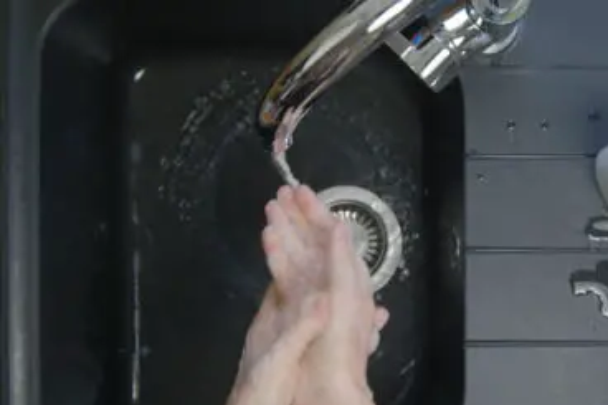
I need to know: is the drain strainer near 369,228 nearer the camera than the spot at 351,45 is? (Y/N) N
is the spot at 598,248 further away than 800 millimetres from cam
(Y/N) Y
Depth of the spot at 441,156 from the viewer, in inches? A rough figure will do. 60
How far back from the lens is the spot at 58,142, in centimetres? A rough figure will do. 140
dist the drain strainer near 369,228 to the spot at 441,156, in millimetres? 106
